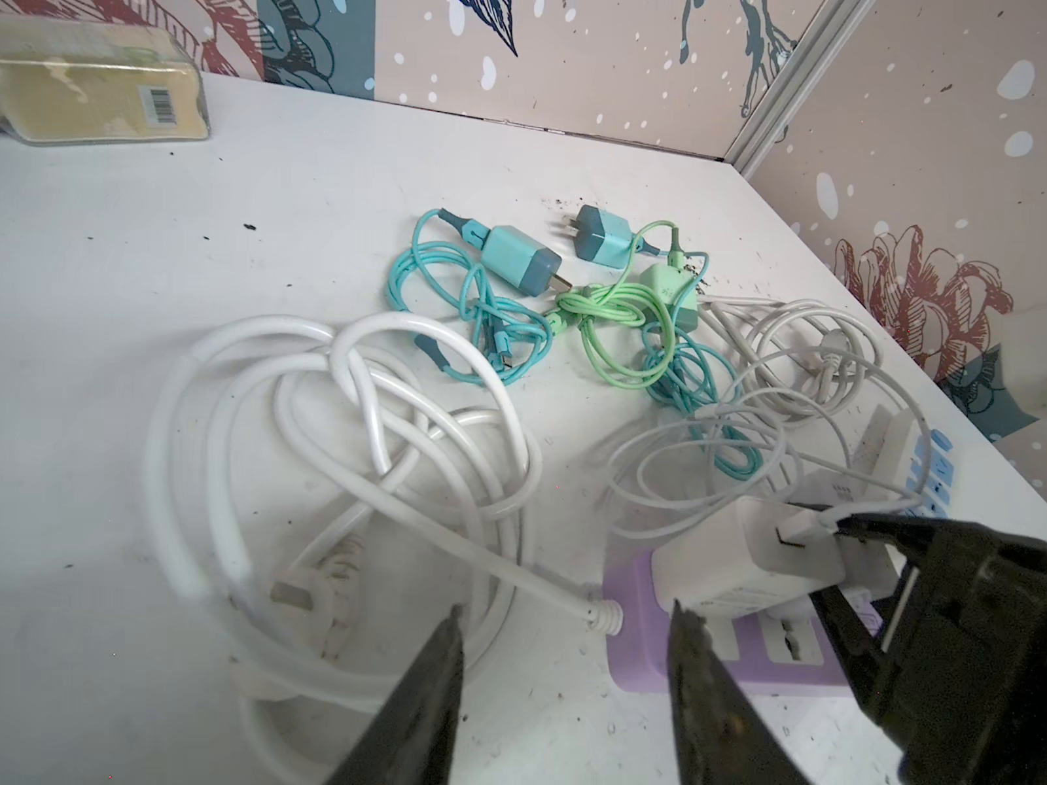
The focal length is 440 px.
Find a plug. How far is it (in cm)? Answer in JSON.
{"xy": [601, 241], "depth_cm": 35.7}
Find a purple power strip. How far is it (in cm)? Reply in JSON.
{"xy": [637, 647], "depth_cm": 17.3}
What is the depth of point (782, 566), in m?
0.15
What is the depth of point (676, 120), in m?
0.63
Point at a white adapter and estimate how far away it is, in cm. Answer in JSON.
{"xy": [728, 568], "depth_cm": 15.2}
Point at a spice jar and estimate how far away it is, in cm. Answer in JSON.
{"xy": [43, 80], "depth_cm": 21.3}
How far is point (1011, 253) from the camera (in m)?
0.50
